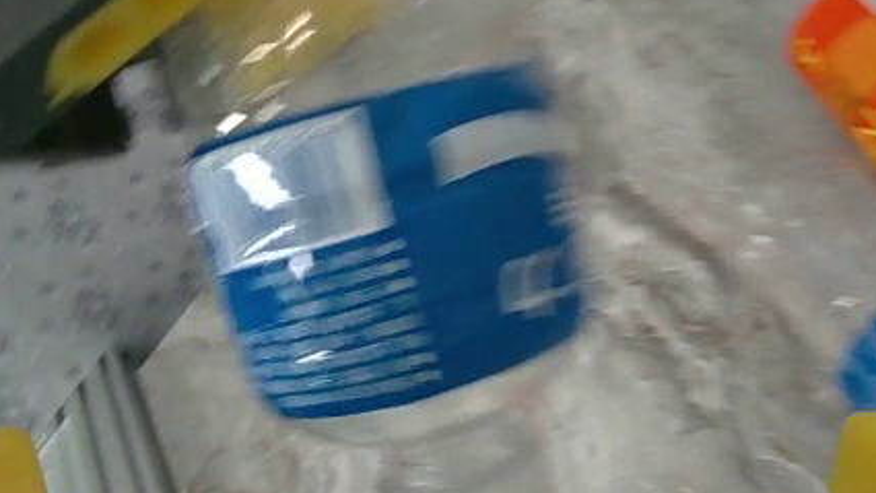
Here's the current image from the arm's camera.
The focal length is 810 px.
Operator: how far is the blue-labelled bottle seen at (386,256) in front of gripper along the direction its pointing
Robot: approx. 31 mm
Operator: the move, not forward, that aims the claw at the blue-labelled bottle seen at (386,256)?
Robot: 7 mm left / 8 mm up
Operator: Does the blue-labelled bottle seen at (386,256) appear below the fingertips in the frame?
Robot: no
